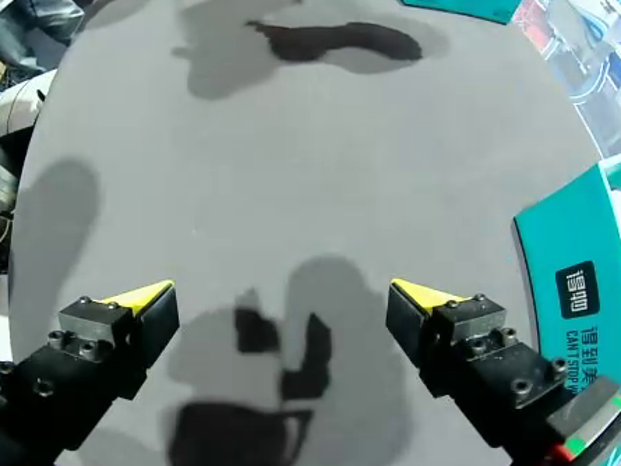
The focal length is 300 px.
Need depth of pixel (510,29) from the camera.
=> 43.4 cm.
Need depth of pixel (92,36) from the camera.
=> 31.3 cm.
Need depth of pixel (41,152) from the camera.
=> 25.5 cm.
Need depth of pixel (163,91) from the camera.
=> 29.7 cm.
Need depth of pixel (161,261) from the camera.
=> 24.9 cm.
Need depth of pixel (450,130) from the camera.
=> 32.4 cm.
